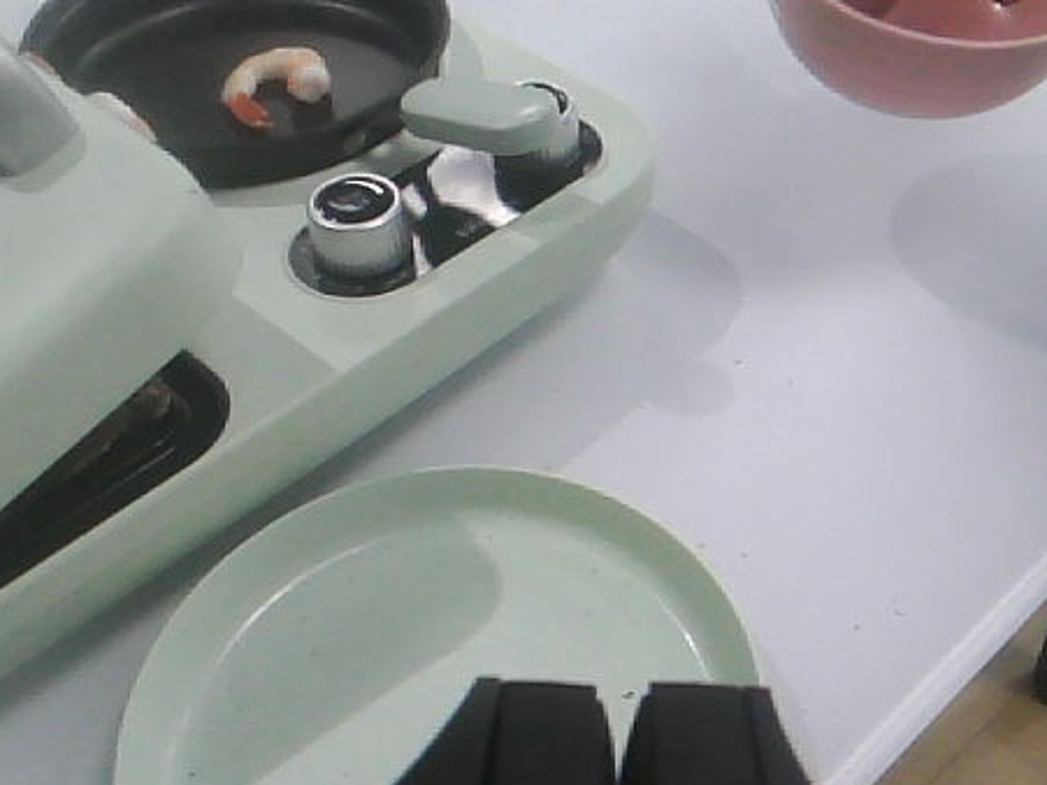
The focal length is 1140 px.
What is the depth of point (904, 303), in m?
0.475
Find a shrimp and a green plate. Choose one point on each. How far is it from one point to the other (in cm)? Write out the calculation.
Shrimp: pixel (300, 68), depth ~ 46.0 cm
Green plate: pixel (330, 644), depth ~ 36.2 cm
Difference across the image ~ 22.2 cm
Depth difference = 46.0 - 36.2 = 9.8 cm
Distance = sqrt(difference across the image**2 + depth difference**2) = sqrt(22.2**2 + 9.8**2) = 24.3 cm
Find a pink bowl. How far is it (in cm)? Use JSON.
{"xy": [897, 56], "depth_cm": 40.5}
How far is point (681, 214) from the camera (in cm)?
51.1
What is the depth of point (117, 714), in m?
0.353
